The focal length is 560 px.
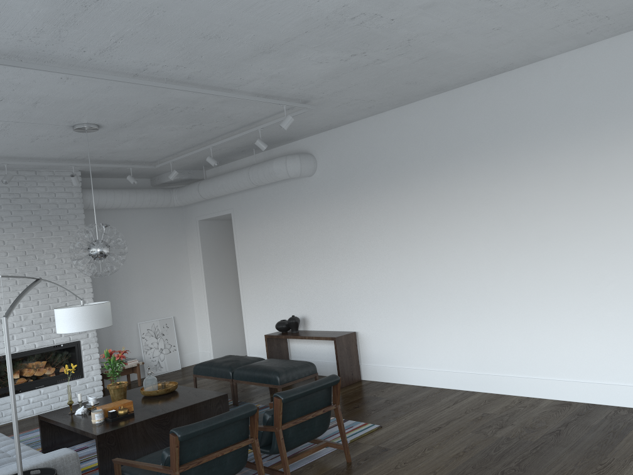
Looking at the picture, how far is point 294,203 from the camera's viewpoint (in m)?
7.76

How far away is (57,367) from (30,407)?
0.57 m

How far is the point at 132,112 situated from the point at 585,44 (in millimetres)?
4233

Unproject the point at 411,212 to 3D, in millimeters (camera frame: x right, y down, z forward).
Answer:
(1092, -292, 6389)

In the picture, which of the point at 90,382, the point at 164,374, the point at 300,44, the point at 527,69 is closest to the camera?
the point at 300,44

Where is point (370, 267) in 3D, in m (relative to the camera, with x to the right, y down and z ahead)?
(0.66, 0.37, 6.87)

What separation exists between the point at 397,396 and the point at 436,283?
1314 millimetres

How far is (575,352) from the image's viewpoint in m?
5.20

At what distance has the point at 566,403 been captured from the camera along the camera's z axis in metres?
5.22

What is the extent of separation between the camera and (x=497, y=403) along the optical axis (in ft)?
17.8

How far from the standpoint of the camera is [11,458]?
418 centimetres

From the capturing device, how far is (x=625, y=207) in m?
4.82

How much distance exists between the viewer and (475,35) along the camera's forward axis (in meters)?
4.38

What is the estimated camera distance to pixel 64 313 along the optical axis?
173 inches

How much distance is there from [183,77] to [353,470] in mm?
3385

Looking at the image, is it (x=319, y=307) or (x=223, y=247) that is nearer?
(x=319, y=307)

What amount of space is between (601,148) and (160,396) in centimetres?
481

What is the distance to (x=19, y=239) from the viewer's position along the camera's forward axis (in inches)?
287

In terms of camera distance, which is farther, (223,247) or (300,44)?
(223,247)

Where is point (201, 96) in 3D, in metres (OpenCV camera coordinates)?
(-1.06, -1.30, 5.14)

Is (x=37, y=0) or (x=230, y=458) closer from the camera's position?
(x=37, y=0)

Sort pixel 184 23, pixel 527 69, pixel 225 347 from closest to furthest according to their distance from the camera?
pixel 184 23
pixel 527 69
pixel 225 347

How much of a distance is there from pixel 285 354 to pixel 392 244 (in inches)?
96.6
